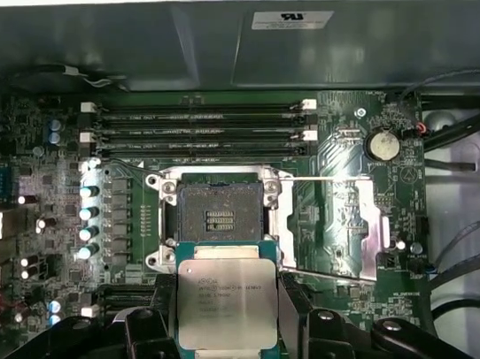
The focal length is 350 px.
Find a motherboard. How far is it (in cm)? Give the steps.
Location: (118, 177)
Edges: (24, 217), (425, 204)
Apparent span = sqrt((425 - 24)**2 + (217 - 204)**2) = 401 px
Actual span ~ 28.0 cm
Depth = focal length * actual span / apparent span = 350 * 28.0 / 401 = 24.4 cm
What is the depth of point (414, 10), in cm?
13.0
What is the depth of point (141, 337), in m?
0.10
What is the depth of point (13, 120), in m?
0.25
